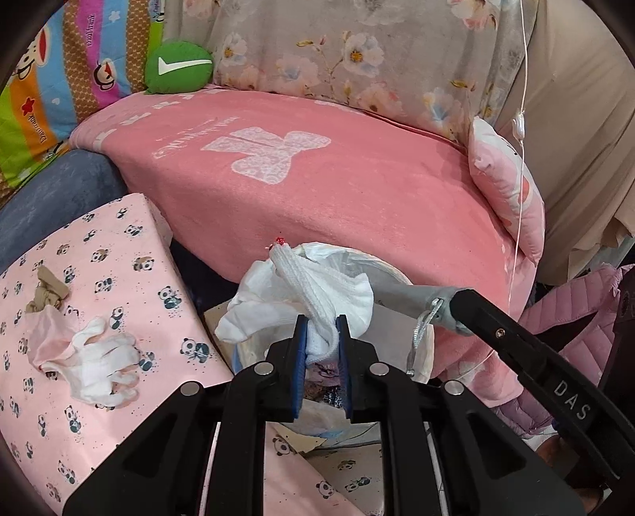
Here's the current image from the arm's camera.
- the pink blanket @ (357, 199) camera distance (millimetres): 408
- depth of the spot at (188, 211) (millimetres): 442
- depth at the spot at (470, 282) (millimetres): 340
